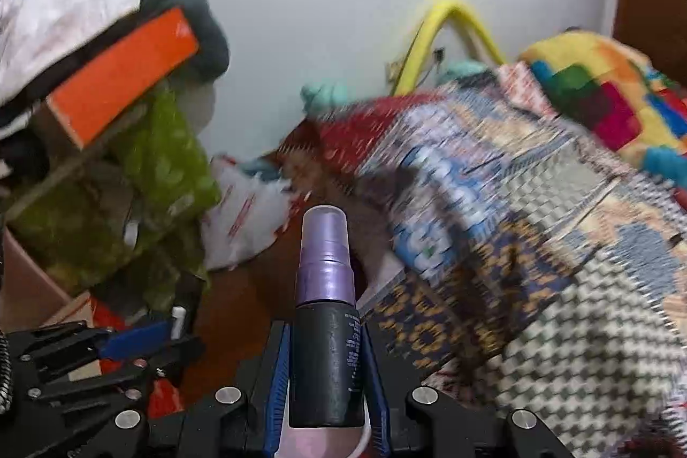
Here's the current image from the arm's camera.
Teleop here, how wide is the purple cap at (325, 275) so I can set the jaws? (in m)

0.019 m

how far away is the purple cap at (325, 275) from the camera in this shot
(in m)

0.118 m

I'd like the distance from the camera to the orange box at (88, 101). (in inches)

12.8 in

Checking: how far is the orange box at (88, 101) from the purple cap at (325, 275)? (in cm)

42.8 cm

